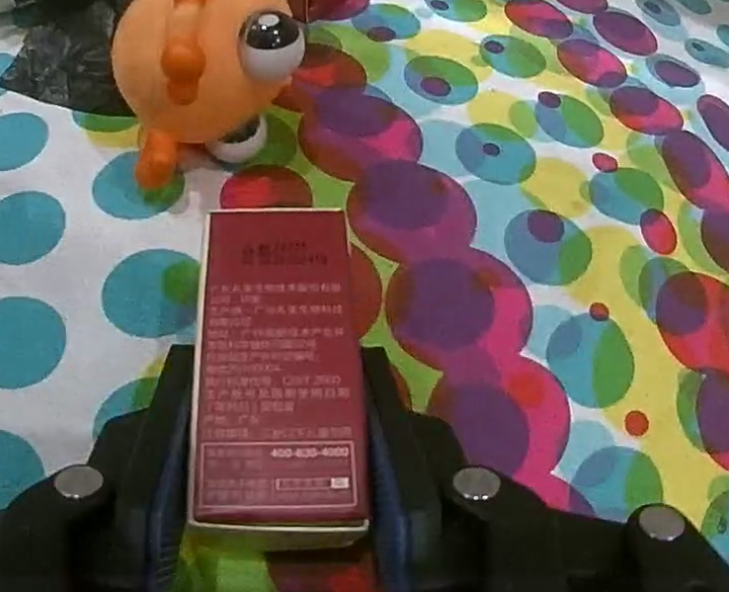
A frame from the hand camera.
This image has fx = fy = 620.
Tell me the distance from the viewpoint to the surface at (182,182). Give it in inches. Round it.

approximately 6 in

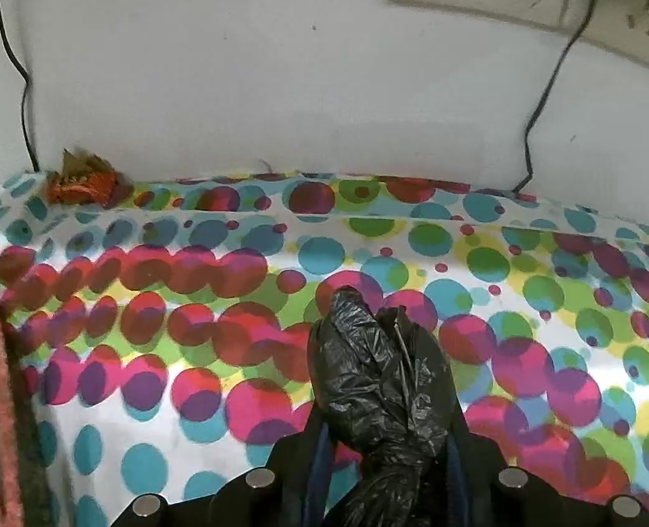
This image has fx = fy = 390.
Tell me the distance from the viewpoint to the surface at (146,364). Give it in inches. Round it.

approximately 7 in

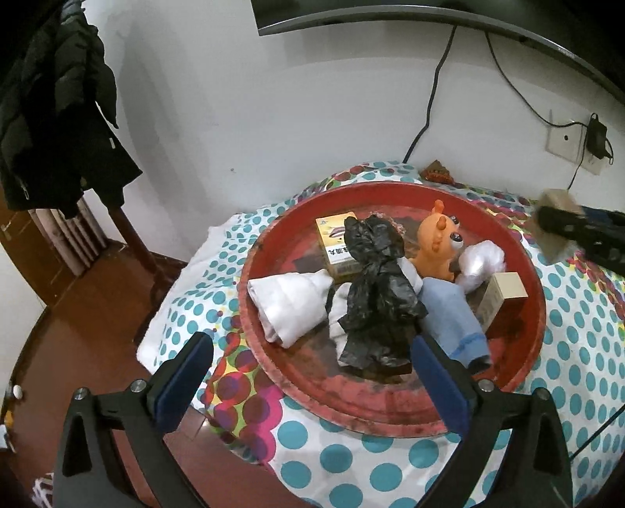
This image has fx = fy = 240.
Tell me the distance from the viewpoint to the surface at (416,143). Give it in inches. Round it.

approximately 15 in

